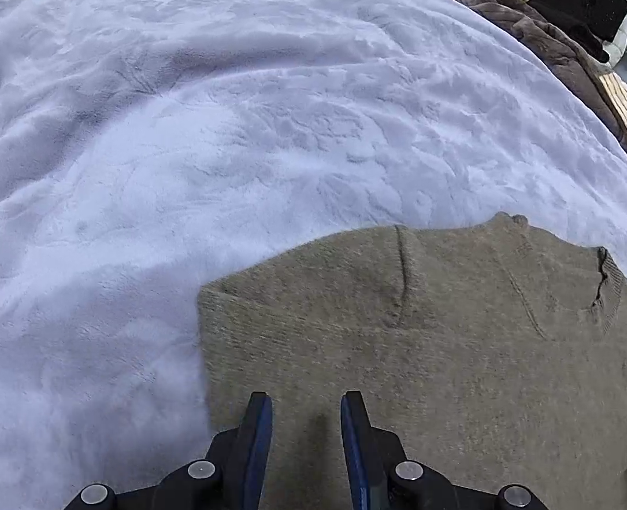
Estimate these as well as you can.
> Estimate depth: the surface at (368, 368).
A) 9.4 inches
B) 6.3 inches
B
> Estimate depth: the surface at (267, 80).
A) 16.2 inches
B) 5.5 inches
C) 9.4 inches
C
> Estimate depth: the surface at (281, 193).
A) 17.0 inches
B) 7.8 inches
B
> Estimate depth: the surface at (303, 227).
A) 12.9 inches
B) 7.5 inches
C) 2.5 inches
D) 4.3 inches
B
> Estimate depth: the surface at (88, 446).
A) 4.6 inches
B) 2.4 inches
A
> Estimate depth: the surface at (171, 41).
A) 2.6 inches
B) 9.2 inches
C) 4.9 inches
B
